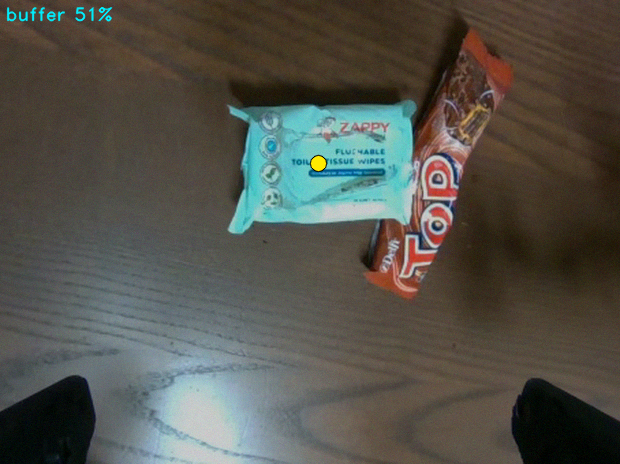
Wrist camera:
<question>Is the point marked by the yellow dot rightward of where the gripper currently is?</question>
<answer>yes</answer>
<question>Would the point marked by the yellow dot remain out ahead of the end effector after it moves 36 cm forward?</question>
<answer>no</answer>
